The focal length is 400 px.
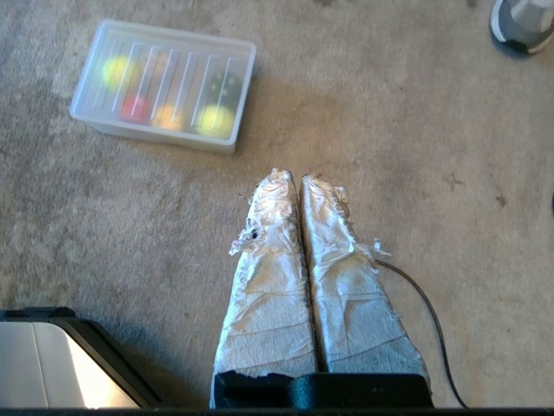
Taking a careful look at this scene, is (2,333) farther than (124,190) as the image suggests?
No

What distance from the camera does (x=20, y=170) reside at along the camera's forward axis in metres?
0.68

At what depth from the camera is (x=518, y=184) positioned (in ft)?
2.26

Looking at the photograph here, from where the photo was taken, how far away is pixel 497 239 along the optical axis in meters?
0.67

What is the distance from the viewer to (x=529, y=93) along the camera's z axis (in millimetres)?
729

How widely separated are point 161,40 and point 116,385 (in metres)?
0.55

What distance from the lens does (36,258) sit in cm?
64.3

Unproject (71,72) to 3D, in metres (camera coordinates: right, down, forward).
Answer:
(-0.383, -0.252, 0.720)

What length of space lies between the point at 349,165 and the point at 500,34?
0.37 meters

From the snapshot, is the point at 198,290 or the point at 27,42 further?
the point at 27,42

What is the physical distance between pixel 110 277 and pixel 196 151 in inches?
10.09

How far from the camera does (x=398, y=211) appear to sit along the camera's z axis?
0.67 m

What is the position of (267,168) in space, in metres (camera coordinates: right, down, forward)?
(-0.017, -0.067, 0.677)

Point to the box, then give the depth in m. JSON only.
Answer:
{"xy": [157, 134], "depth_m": 0.642}

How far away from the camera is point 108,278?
0.64 metres

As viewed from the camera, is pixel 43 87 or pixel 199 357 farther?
pixel 43 87

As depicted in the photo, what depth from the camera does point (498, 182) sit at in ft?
2.26

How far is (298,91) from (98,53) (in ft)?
1.15
